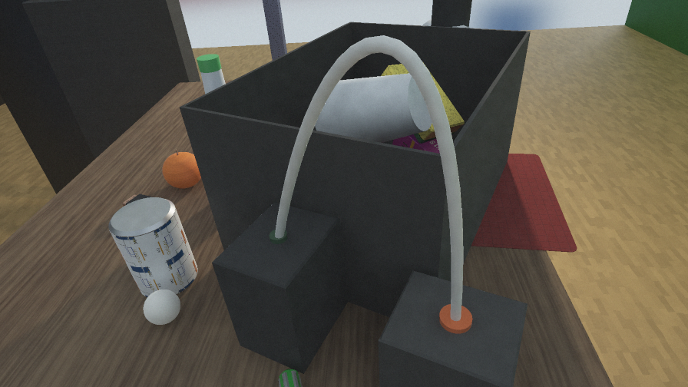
> From where this photo was taken, how far away is the spot at column 143, row 280?
19.6 inches
> Let me know the depth of the can at column 153, row 246.
18.6 inches
> The ball at column 161, row 307 nearer to the lens than the spot at column 271, row 245? Answer yes or no.
no
> how far away is the spot at column 357, row 272 from the camera in this shot
18.0 inches
> Find the distance between the cup at column 375, row 109 and the camera.
16.7 inches
